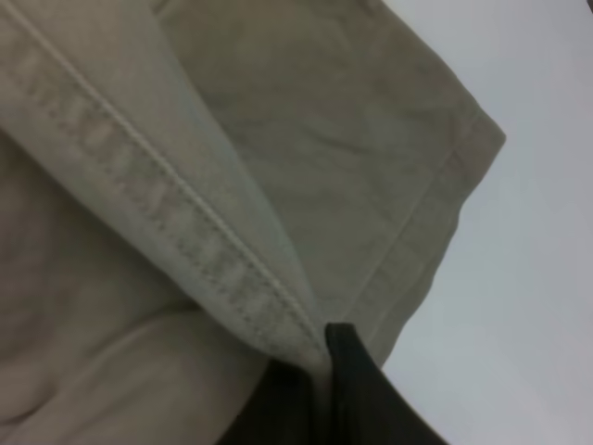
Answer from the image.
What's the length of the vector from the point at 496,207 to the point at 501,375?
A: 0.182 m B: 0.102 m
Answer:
B: 0.102 m
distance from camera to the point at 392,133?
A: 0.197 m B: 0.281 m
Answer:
B: 0.281 m
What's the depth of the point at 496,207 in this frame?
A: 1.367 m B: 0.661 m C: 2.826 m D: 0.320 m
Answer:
D: 0.320 m
